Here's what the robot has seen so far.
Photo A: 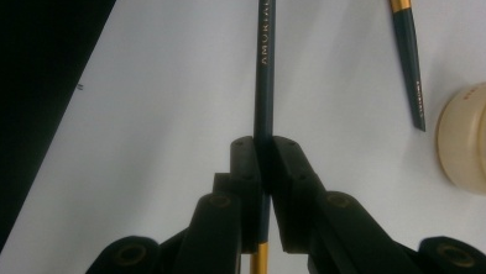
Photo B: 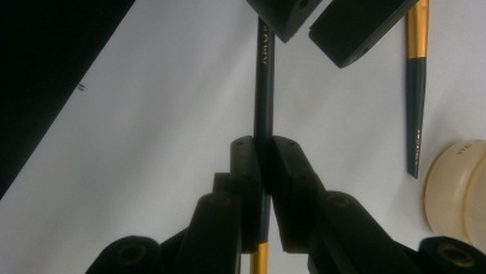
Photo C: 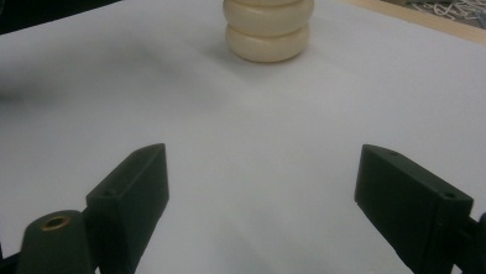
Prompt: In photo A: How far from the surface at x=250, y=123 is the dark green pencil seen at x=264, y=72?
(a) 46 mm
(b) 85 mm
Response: (b) 85 mm

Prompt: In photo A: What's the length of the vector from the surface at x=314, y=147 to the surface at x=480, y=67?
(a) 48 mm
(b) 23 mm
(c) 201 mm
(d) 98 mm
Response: (c) 201 mm

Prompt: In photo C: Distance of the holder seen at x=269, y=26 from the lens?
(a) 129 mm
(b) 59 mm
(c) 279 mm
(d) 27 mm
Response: (c) 279 mm

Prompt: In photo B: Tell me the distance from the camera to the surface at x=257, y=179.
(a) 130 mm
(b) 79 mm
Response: (b) 79 mm

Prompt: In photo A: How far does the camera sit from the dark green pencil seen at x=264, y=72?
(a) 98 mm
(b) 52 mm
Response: (a) 98 mm

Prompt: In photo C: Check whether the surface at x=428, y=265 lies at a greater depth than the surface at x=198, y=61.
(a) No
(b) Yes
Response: (a) No

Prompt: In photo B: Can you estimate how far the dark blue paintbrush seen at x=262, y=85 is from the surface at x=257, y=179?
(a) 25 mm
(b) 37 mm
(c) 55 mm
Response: (b) 37 mm

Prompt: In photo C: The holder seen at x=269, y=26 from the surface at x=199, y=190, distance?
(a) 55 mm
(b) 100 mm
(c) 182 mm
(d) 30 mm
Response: (c) 182 mm

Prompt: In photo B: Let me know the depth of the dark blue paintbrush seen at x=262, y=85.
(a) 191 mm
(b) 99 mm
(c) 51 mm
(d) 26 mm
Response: (b) 99 mm

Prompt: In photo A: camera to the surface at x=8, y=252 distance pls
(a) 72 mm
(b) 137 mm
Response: (b) 137 mm

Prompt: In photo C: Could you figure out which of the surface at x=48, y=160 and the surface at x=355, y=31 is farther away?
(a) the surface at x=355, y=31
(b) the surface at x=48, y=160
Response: (a) the surface at x=355, y=31

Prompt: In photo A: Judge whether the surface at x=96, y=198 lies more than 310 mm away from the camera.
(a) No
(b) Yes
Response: (a) No

